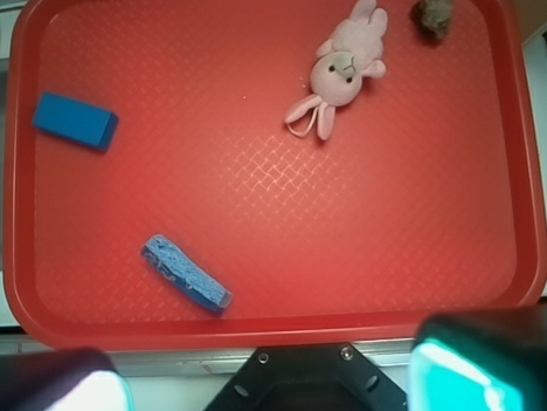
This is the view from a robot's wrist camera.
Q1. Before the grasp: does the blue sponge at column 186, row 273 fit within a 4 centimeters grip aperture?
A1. yes

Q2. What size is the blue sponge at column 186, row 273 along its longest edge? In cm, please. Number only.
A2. 7.0

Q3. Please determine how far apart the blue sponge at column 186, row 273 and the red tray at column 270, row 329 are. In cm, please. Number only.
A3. 7.2

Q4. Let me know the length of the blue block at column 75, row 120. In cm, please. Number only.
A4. 6.2

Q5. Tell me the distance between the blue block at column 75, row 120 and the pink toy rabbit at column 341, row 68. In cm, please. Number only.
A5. 19.8

